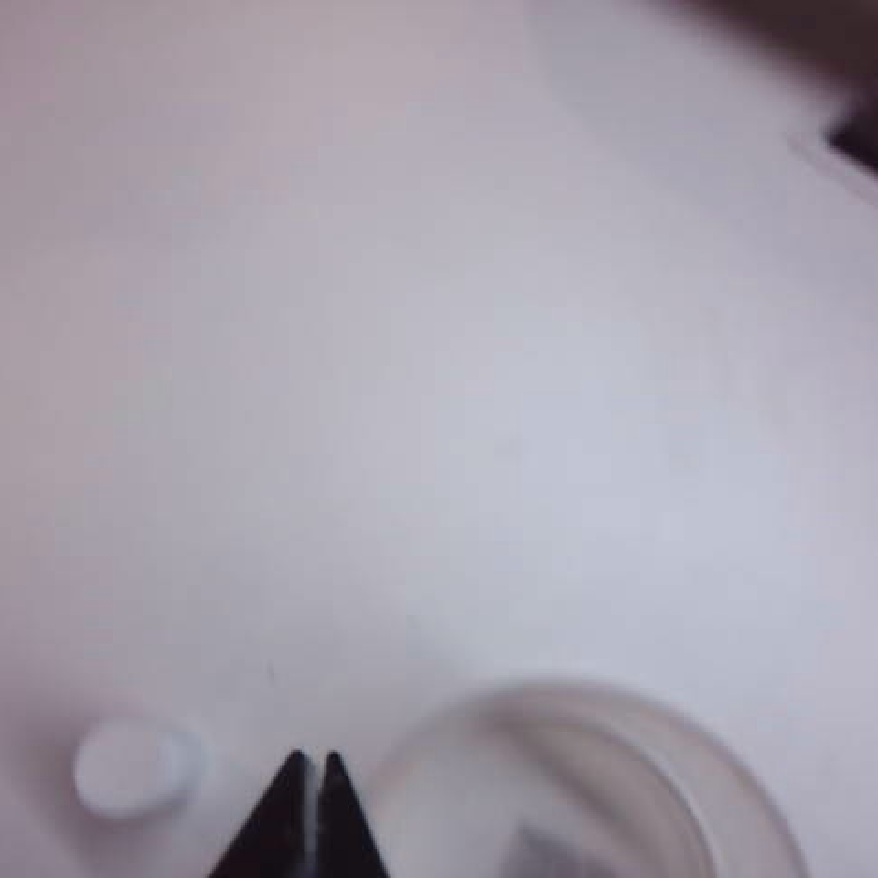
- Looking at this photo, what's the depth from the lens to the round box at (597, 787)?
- That's 33.7 cm.
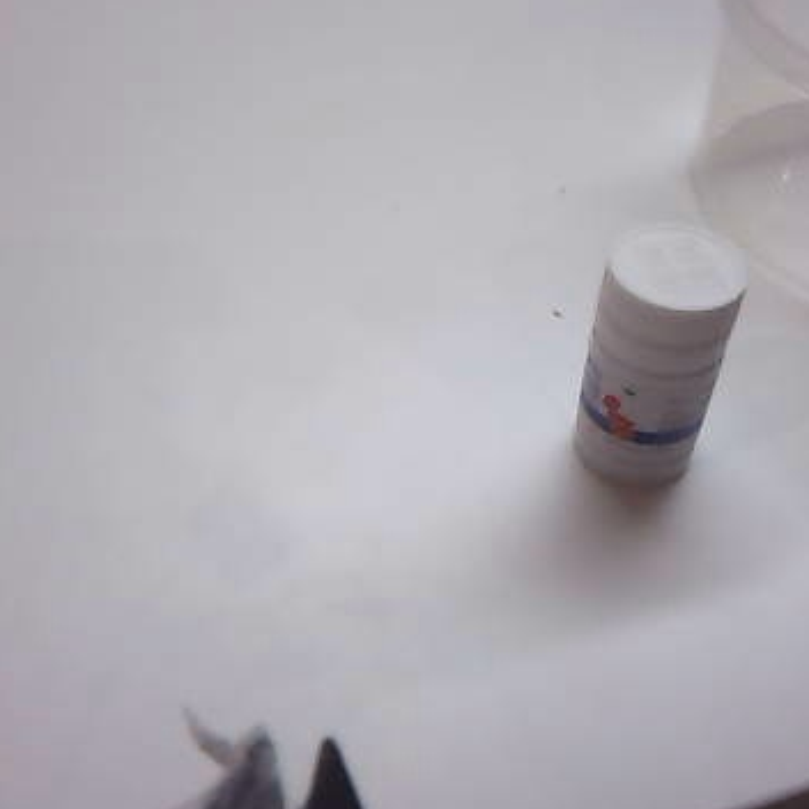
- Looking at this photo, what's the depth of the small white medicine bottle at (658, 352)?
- That's 24.0 cm.
